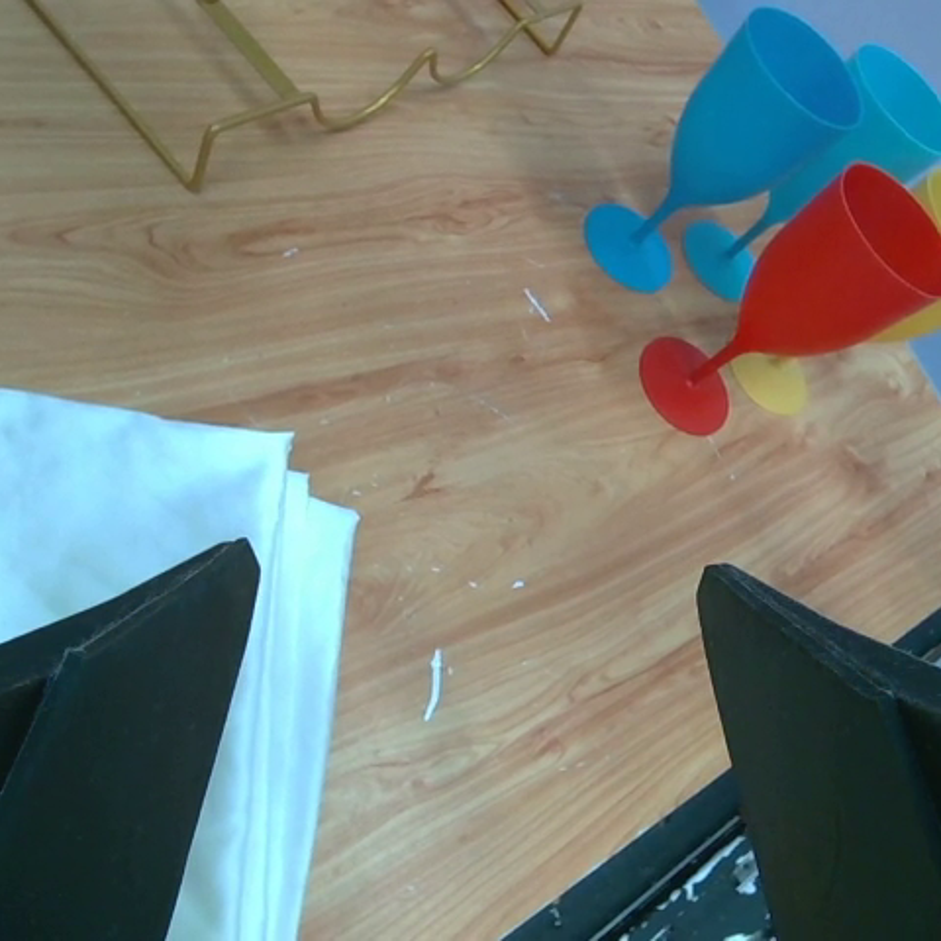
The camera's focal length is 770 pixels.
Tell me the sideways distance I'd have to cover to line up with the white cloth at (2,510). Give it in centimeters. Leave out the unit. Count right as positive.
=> -18.7
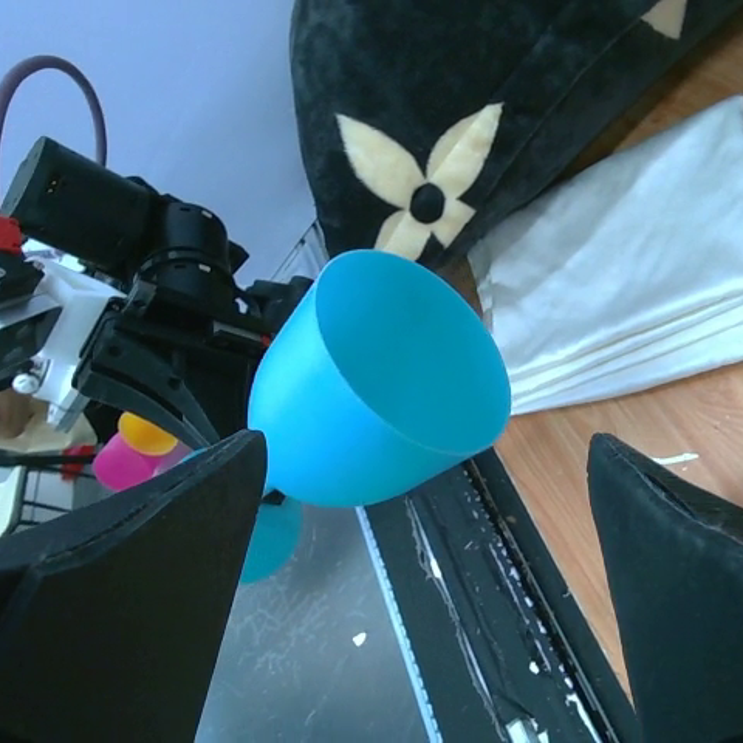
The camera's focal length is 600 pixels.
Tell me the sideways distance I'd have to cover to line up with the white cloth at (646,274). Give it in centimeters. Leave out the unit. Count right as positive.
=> 14.6
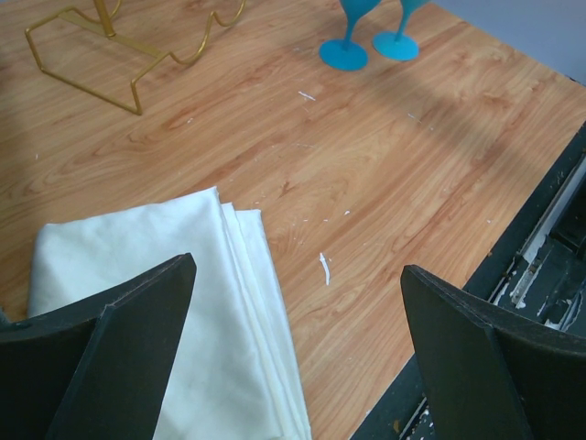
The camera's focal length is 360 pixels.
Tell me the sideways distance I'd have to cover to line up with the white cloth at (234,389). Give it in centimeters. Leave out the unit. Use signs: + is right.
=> -4.7
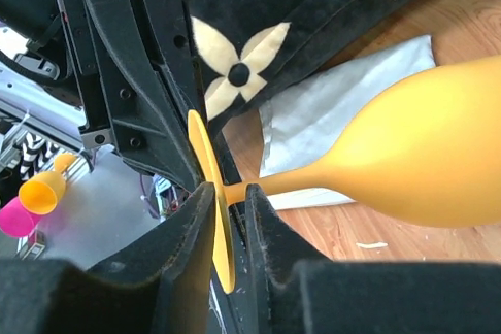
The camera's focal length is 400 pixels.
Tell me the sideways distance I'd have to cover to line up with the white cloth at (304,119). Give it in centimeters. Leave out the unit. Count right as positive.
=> 8.3
